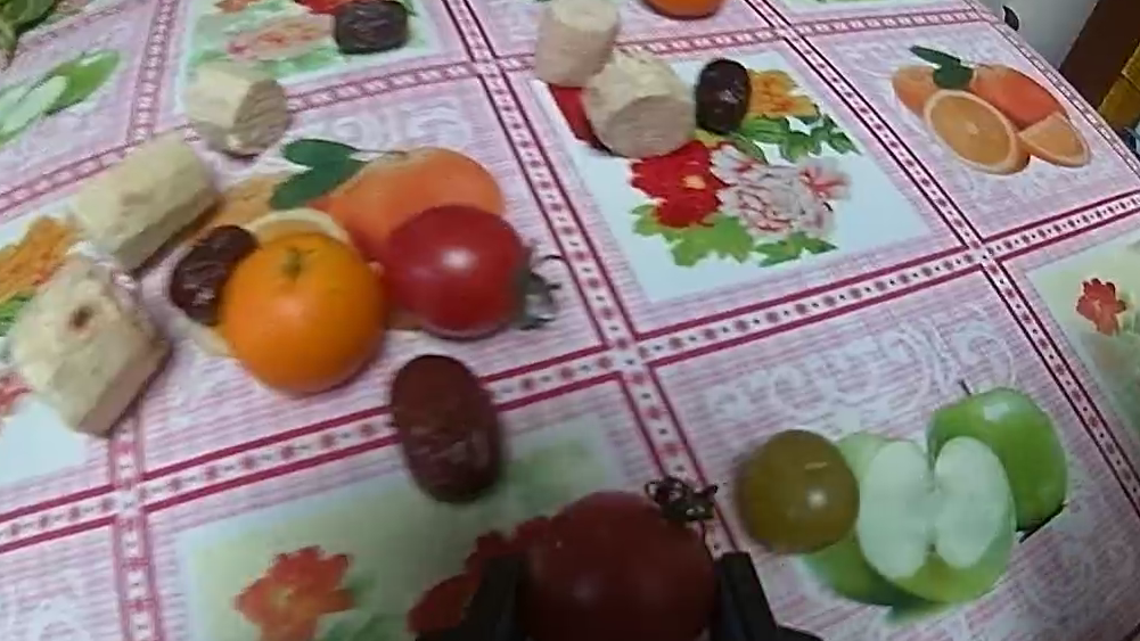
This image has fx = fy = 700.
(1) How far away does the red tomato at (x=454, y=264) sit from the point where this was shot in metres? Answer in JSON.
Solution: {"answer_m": 0.142}
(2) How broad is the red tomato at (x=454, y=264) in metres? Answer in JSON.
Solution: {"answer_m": 0.031}
